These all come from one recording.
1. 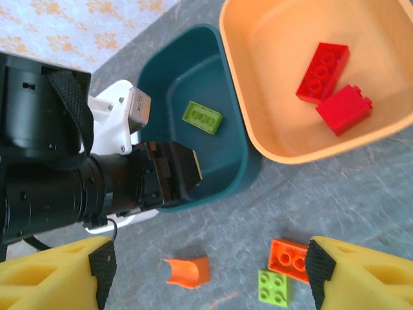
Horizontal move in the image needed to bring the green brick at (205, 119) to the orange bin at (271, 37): right.
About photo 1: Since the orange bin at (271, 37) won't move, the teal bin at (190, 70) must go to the right in the image to meet it.
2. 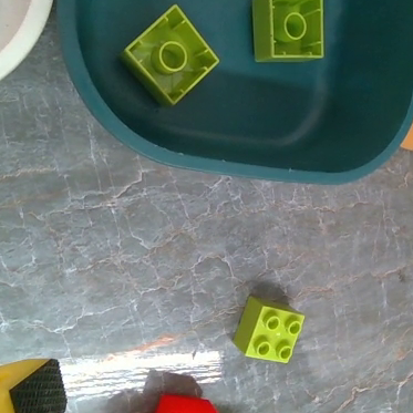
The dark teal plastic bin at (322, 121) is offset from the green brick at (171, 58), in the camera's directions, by 8.0 cm right, 1.7 cm down and 5.5 cm forward.
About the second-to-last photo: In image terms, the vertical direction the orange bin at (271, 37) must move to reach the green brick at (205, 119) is down.
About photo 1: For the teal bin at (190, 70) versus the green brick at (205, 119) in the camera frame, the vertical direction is up.
